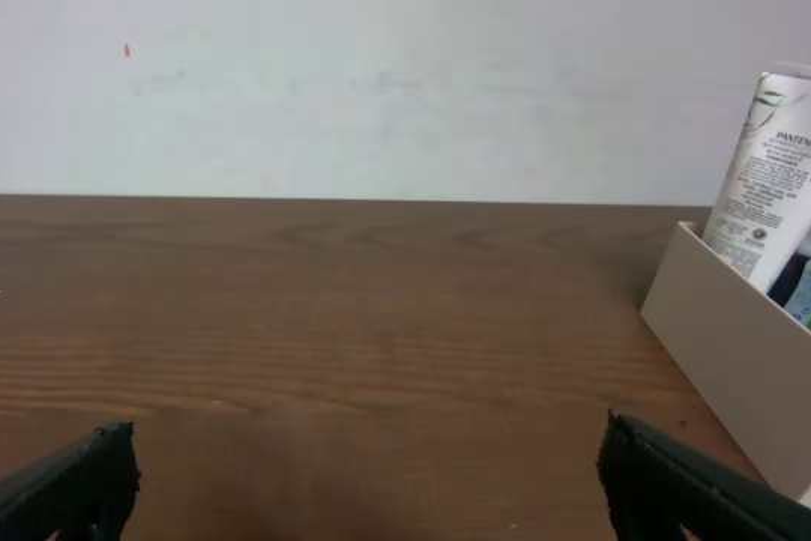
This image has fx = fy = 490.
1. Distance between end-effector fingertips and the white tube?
36.4 cm
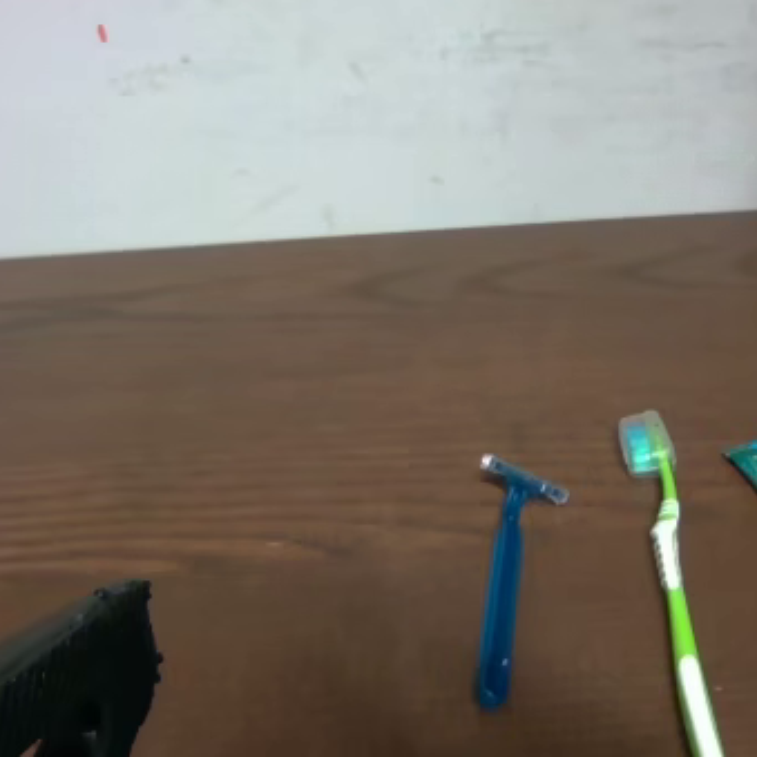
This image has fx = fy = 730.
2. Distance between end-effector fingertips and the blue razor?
25.6 cm
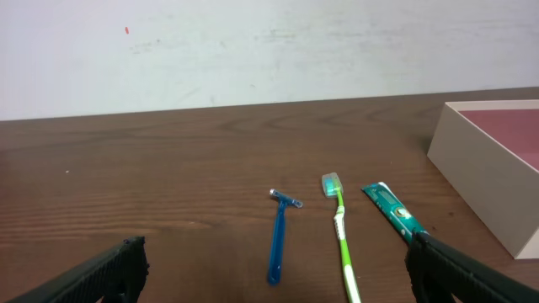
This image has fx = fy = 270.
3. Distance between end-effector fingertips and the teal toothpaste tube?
25.3 cm
